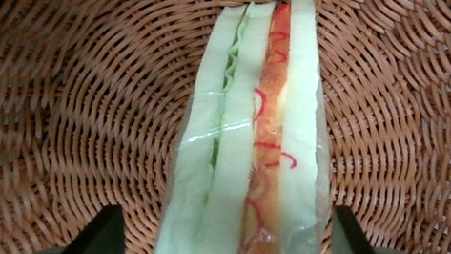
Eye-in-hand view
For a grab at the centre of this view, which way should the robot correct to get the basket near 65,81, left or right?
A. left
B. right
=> A. left
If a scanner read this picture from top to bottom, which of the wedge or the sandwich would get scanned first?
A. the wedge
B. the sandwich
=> B. the sandwich
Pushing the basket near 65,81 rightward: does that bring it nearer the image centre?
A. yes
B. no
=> A. yes
